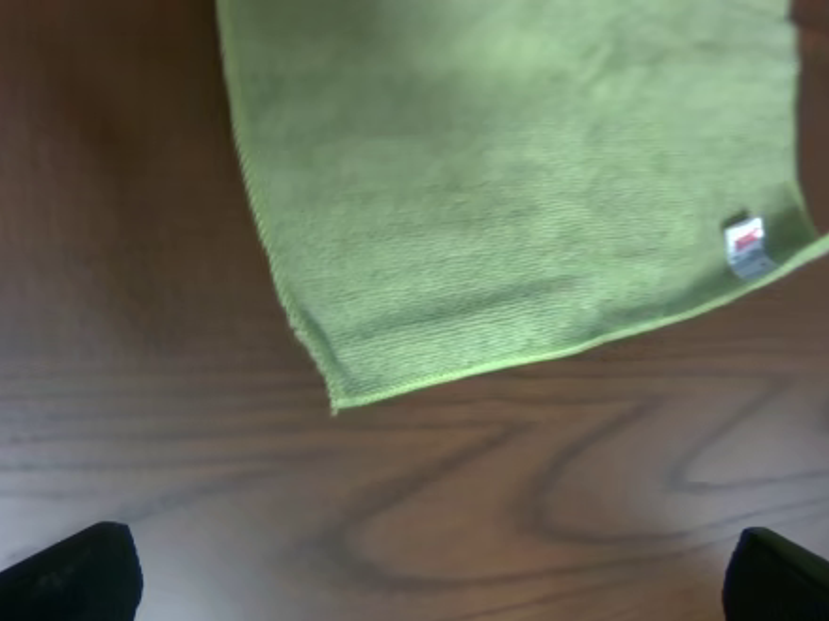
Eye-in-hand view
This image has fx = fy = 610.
Answer left or right: which side of the cloth at <511, 151> is the hand on in the photo?
Left

In which vertical direction within the image would the gripper move away from the cloth at <511, 151>?
Down

Is the small white tag positioned left of the gripper? True or false?
False

